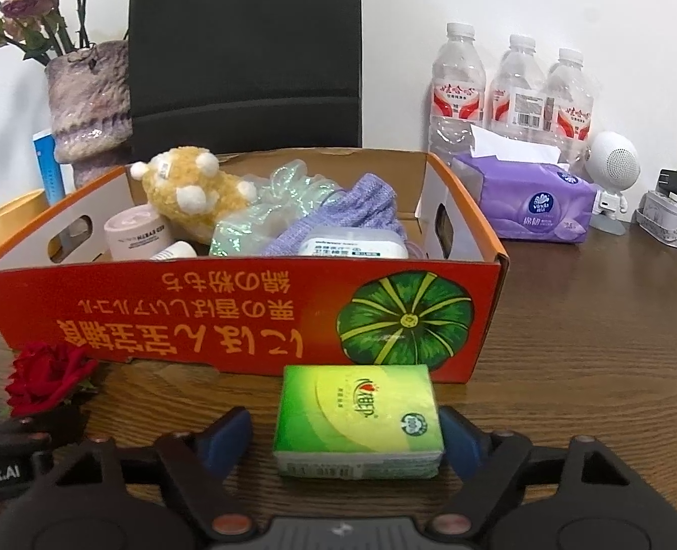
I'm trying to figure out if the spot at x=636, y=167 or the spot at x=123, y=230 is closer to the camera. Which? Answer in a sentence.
Of the spot at x=123, y=230 and the spot at x=636, y=167, the one nearer the lens is the spot at x=123, y=230.
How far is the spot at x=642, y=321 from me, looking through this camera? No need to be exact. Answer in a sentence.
From where the picture was taken, the spot at x=642, y=321 is about 23 centimeters away.
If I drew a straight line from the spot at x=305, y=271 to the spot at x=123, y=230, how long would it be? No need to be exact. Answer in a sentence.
The vector from the spot at x=305, y=271 to the spot at x=123, y=230 has a length of 18 centimeters.
